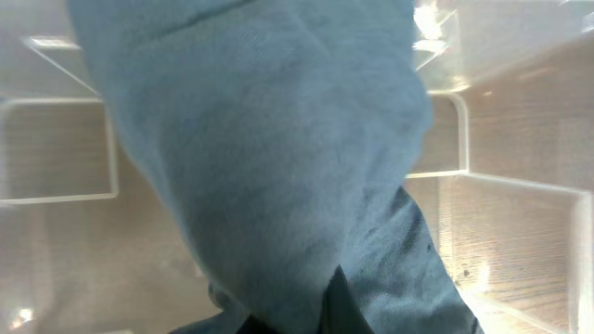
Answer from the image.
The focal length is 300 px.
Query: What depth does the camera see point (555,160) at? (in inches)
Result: 11.1 in
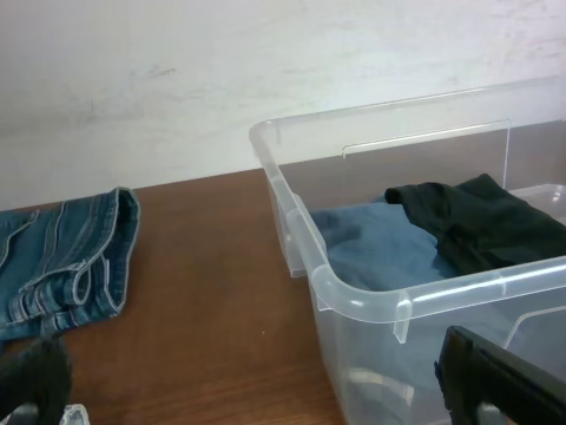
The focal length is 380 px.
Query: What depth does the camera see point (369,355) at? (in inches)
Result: 7.0 in
